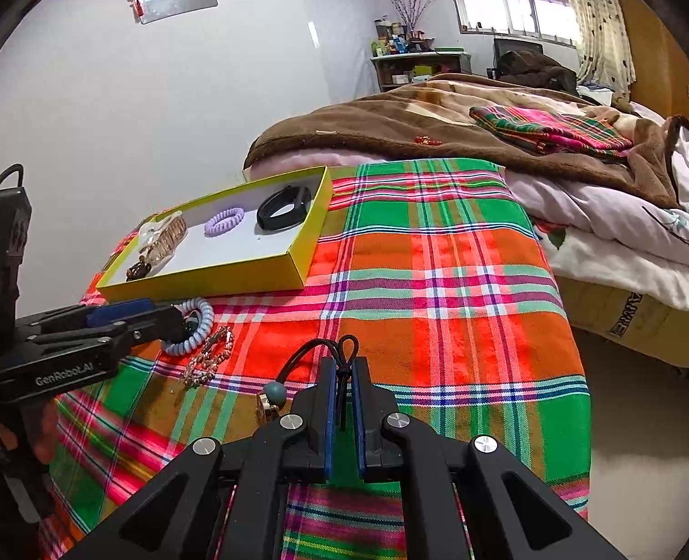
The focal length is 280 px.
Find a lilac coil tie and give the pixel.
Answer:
[224,222]

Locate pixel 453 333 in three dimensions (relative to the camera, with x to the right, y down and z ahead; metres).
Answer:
(0.060, 0.029, 0.145)

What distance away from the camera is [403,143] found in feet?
1.45

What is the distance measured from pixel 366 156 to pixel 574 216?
354 millimetres

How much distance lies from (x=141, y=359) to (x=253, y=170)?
48.8 centimetres

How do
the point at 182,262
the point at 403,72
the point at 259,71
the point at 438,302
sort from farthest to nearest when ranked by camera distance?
the point at 403,72
the point at 259,71
the point at 182,262
the point at 438,302

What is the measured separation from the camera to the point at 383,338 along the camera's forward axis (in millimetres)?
153

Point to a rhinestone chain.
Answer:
(208, 354)

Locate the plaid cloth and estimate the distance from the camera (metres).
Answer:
[434, 272], 0.182 metres

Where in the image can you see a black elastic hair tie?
[343,354]

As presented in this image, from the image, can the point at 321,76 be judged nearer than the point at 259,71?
No

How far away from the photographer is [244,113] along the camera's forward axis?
109.4 cm

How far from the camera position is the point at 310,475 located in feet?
0.21

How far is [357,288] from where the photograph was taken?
0.19 meters

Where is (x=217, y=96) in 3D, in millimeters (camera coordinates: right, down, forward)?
(-547, -811, 946)

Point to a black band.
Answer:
(282, 207)

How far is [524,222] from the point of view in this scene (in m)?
0.21

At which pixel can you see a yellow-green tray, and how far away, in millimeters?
(233,274), 196 millimeters

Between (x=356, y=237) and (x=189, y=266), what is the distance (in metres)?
0.18

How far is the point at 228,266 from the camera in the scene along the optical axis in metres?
0.19

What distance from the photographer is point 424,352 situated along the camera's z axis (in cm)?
14.1

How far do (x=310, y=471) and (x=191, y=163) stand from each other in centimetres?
121.7

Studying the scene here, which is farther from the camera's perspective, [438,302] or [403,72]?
[403,72]
